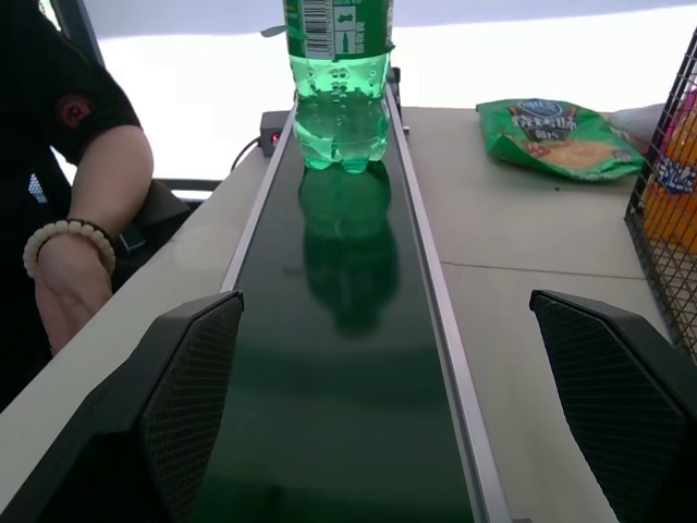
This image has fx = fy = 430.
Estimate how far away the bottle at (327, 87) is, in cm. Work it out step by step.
Real size ≈ 5.3 cm
Endpoints: (296, 87), (383, 87)
Size in pixels = 383 - 296 = 87 px
Depth = focal length · real size / size in pixels = 430 · 5.3 / 87 = 26.2 cm
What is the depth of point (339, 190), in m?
0.268
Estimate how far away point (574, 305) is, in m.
0.086
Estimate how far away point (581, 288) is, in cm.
28.5
